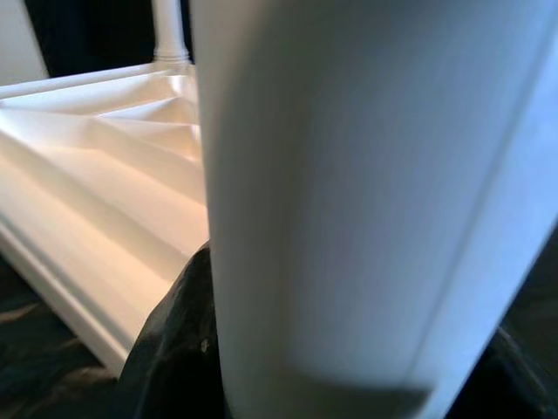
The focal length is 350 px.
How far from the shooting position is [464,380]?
0.060m

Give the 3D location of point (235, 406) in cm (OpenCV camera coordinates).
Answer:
(-0.8, 3.6, 6.3)

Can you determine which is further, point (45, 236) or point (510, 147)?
point (45, 236)

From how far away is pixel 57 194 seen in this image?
221mm

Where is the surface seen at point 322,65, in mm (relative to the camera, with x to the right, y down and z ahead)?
(5, -17, 42)

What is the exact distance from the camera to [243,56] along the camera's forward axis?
45 mm

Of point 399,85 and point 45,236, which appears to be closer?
point 399,85

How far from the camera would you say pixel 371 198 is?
4.7 cm

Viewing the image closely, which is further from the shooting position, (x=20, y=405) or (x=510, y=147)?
(x=20, y=405)

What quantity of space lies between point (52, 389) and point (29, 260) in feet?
0.234

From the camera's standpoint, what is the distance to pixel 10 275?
191 mm

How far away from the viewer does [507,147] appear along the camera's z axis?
0.046 meters

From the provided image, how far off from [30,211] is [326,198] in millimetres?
216

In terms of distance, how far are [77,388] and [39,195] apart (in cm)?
12.9

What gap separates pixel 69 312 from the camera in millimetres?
161

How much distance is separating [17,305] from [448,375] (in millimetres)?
198

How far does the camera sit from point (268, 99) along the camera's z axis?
0.149 ft

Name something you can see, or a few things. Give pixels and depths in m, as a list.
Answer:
- table leg (349,193): 0.047 m
